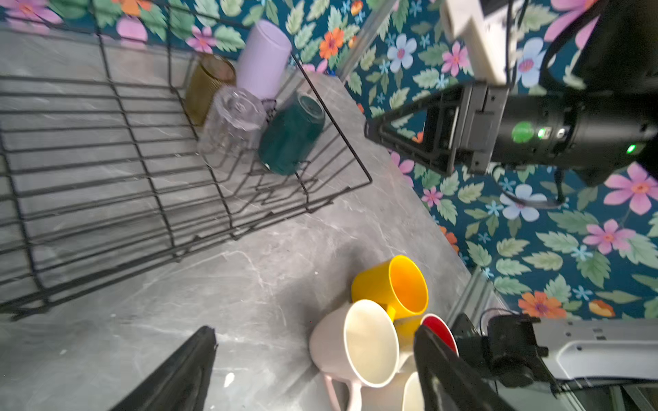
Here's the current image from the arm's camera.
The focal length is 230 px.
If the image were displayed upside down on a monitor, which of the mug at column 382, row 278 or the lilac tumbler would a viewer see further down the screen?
The lilac tumbler
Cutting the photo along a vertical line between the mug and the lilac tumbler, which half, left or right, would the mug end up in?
Right
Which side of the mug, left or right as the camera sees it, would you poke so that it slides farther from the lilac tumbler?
Left
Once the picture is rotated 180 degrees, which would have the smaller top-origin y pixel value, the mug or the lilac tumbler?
The mug
